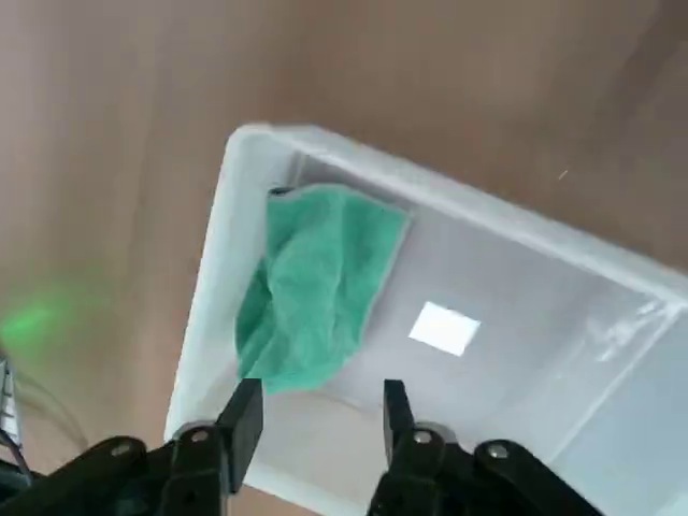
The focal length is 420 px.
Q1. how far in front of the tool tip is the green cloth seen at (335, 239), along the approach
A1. 14.2 centimeters

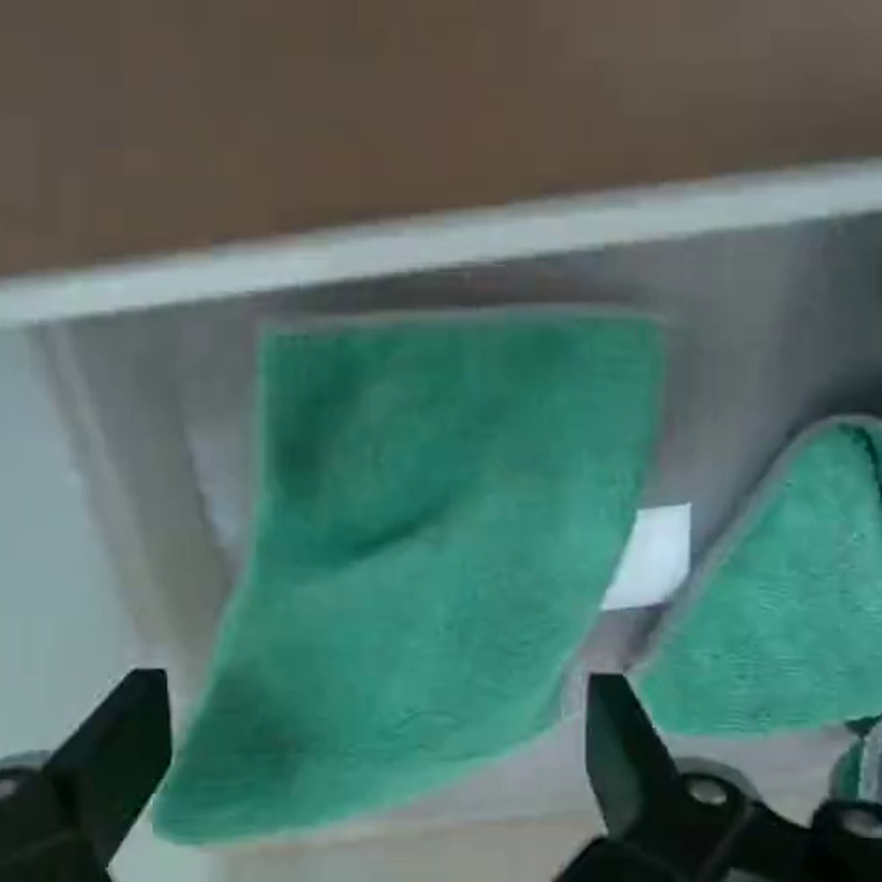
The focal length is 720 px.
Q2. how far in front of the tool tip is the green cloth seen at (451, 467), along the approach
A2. 3.8 centimeters

